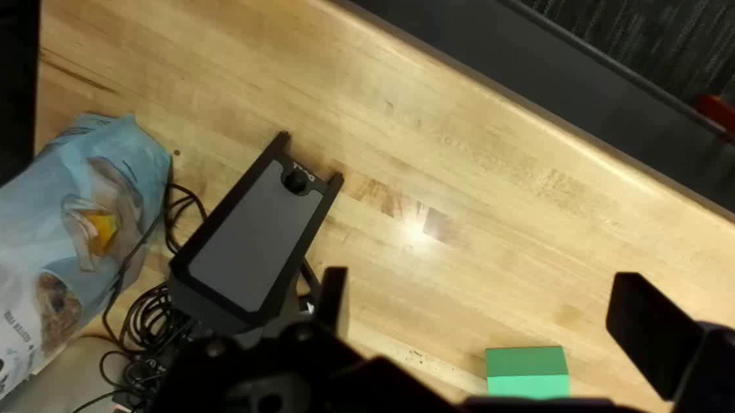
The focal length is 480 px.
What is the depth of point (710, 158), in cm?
128.4
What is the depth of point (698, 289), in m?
0.41
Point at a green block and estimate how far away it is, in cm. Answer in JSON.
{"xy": [527, 372], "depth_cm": 45.7}
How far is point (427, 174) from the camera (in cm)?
38.9
